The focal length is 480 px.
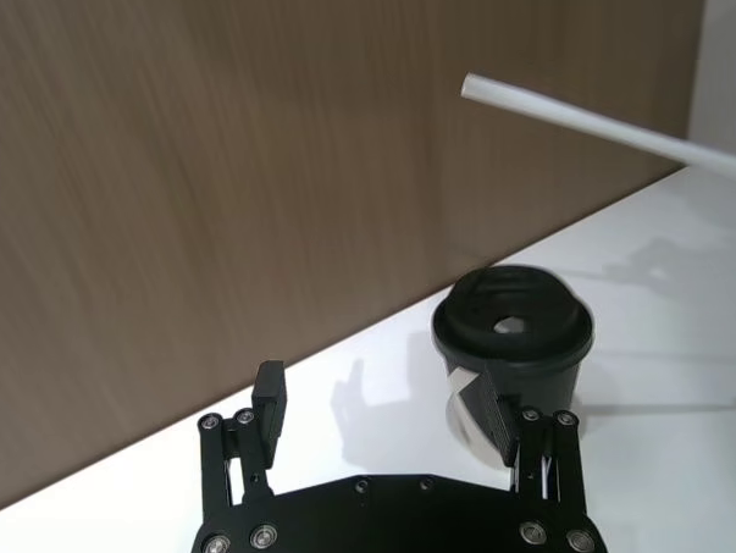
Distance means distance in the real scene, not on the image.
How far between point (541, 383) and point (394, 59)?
276 mm

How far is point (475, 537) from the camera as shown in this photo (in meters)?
0.104

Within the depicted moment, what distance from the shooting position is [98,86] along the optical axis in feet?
0.957

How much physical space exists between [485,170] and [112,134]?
1.083ft

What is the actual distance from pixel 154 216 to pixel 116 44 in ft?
0.358

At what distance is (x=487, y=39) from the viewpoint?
1.394ft

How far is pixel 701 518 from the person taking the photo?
0.240 m

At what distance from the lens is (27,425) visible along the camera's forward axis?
33.7 centimetres

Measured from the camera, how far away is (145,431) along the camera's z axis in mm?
384

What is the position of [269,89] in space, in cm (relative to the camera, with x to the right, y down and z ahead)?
(-7.1, -13.4, 34.4)

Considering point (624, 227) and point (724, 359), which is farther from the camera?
point (624, 227)

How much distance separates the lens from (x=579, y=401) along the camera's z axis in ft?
1.047

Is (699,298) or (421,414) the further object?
(699,298)

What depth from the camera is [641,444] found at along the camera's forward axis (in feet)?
0.929

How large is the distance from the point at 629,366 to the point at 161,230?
0.347 meters

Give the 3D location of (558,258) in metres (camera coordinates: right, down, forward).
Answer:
(0.194, -0.019, 0.489)

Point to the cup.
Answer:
[514,349]

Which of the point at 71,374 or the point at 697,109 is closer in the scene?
the point at 71,374
